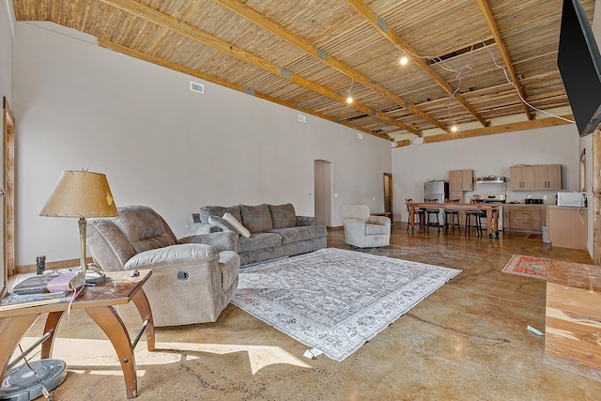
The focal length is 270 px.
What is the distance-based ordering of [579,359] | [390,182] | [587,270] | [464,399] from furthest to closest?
[390,182], [587,270], [579,359], [464,399]

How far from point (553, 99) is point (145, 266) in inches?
379

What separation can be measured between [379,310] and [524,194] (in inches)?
334

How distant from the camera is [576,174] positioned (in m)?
7.44

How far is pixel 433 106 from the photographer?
25.2 feet

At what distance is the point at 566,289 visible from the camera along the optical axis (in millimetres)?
1770

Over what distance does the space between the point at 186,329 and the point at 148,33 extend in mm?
4425

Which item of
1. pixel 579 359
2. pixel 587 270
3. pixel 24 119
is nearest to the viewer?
pixel 579 359

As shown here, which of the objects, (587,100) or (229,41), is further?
(229,41)

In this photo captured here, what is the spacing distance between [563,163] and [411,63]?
19.9ft

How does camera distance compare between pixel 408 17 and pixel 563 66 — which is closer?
pixel 563 66

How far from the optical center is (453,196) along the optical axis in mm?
9445

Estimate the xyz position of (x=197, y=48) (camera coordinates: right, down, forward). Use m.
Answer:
(-1.76, -2.60, 4.63)

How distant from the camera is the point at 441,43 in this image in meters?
4.54

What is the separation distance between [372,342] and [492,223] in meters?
6.85

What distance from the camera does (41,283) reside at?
1382mm

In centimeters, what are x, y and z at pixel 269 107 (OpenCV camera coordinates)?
(-76, -233, 677)

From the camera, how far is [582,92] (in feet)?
6.17

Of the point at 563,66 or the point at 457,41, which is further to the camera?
the point at 457,41

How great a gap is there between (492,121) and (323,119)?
5674 millimetres

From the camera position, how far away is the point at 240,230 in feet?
13.4

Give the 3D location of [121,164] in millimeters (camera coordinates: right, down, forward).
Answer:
(-2993, -597, 4527)

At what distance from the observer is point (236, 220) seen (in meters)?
4.23
